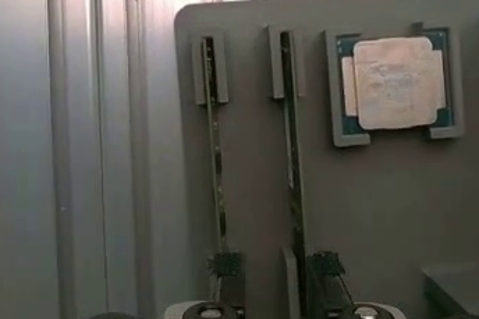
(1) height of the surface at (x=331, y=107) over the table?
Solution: The surface at (x=331, y=107) is 0.7 inches above the table.
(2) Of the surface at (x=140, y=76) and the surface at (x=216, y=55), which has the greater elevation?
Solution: The one that's higher is the surface at (x=216, y=55).
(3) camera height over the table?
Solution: The camera is 11.1 inches above the table.
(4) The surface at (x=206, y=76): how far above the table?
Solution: Measured up from the table, the surface at (x=206, y=76) is at 1.3 inches.
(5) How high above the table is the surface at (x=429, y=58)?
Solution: The surface at (x=429, y=58) is 0.8 inches above the table.
